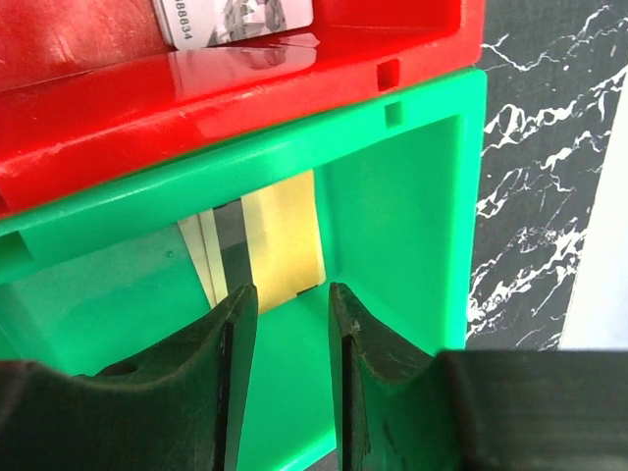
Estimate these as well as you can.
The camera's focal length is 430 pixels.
The green bin at column 61, row 287: how far in front of the fingers, along the direction the hand points?
Answer: 0.6 centimeters
aim check on the green bin at column 61, row 287, tolerance 4 centimeters
[A] No [B] Yes
Answer: A
